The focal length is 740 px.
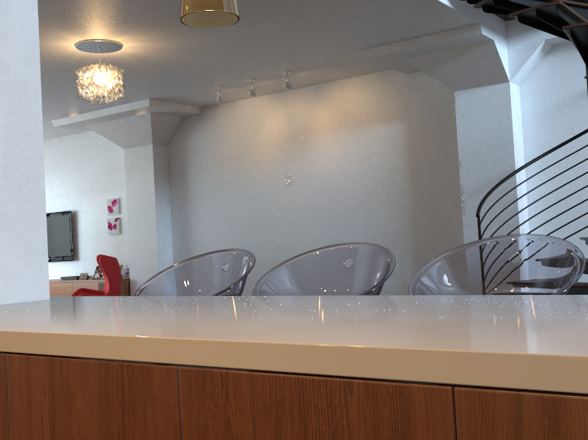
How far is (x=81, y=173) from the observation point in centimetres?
1188

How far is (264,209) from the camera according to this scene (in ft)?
31.9

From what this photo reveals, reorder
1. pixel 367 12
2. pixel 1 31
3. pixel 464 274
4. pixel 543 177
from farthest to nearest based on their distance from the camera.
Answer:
pixel 543 177 → pixel 367 12 → pixel 1 31 → pixel 464 274

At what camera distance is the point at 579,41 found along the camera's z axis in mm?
5436

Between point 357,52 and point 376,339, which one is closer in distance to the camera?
point 376,339

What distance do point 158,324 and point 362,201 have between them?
286 inches

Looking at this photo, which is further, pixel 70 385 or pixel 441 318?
pixel 70 385

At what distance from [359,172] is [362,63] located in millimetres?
1351

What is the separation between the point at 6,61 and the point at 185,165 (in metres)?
7.77

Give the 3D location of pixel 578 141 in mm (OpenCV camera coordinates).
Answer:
(2862, -793, 7399)

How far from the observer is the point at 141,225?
10648 mm

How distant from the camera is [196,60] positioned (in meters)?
7.72

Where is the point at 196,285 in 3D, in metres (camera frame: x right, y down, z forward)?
(-0.42, 0.28, 3.20)

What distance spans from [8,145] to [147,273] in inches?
313

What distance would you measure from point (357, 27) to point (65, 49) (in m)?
2.79

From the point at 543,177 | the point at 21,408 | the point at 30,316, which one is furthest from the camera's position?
the point at 543,177

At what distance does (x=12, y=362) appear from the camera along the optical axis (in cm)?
172

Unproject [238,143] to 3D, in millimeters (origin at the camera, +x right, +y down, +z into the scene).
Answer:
(-754, -1037, 9973)

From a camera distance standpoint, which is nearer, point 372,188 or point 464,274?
point 464,274

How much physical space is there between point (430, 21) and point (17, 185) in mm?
4880

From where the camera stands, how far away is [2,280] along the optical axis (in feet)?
8.94

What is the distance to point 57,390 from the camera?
63.9 inches

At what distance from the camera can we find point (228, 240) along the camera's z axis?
10089 millimetres
